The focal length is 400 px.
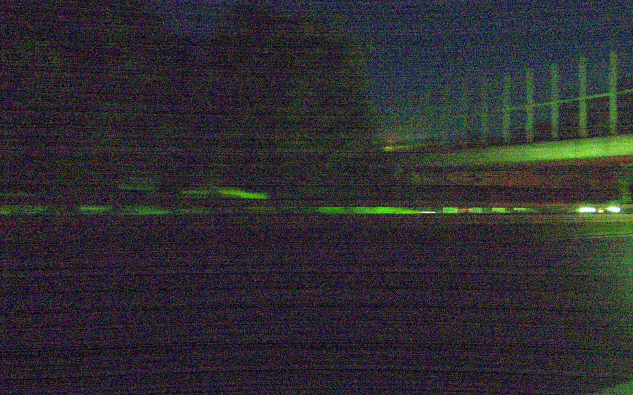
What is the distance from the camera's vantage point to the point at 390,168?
46144 mm

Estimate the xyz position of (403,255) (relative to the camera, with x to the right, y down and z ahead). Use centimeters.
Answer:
(194, 124, 882)

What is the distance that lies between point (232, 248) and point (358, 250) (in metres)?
2.96

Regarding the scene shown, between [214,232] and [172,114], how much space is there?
1713 cm

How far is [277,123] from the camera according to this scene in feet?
96.1

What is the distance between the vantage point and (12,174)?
89.8ft

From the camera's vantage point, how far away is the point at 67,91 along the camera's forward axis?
22.0 m

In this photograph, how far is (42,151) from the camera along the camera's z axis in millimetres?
25156

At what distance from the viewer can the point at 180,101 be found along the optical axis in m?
27.4

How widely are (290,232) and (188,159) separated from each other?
2244 centimetres

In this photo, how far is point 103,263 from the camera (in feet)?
24.6

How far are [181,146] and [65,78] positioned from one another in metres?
7.19

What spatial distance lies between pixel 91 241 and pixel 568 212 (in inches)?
619

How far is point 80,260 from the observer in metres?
7.74

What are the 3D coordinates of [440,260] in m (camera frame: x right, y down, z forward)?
(2.59, 1.26, 8.20)

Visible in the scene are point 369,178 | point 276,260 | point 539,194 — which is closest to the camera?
point 276,260

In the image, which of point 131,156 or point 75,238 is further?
point 131,156

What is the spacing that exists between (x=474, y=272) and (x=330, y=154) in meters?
23.1

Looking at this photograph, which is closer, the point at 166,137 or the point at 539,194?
the point at 166,137

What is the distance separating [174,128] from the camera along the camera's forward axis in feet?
78.7

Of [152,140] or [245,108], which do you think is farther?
[152,140]

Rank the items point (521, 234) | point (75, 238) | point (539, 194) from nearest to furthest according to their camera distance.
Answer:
1. point (75, 238)
2. point (521, 234)
3. point (539, 194)

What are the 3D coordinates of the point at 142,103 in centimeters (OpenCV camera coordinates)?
(-990, -514, 2353)
